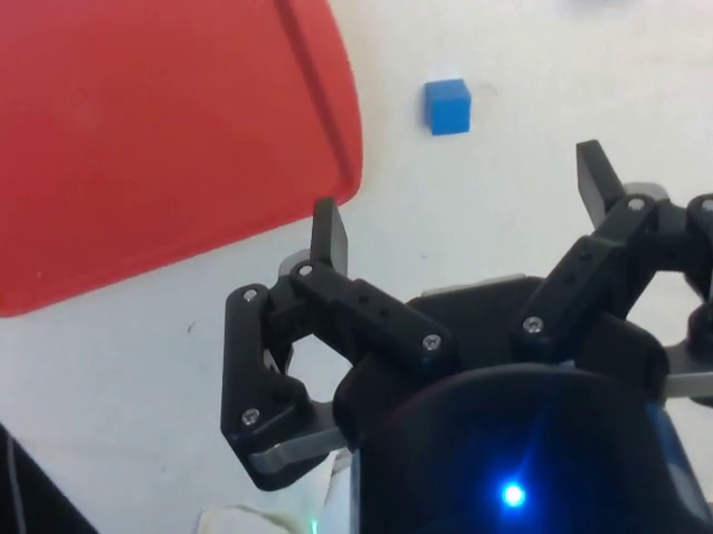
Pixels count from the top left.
Input: Find the depth of the spot at (557, 96). [centimeters] Answer in JSON.
Output: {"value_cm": 52.5}
Input: What's the distance from my viewpoint to the spot at (43, 515) (centimeters)? Answer in JSON.
Output: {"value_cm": 74.2}
Input: What's the camera's distance to the spot at (236, 144) (centimeters)? Answer in JSON.
Output: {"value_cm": 52.8}
Input: What's the camera's distance to the spot at (229, 512) (centimeters)? Answer in JSON.
Output: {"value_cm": 81.3}
Input: Which object, the spot at (197, 294) or the spot at (83, 482), has more distance to the camera? Answer in JSON.
Output: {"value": "spot at (83, 482)"}
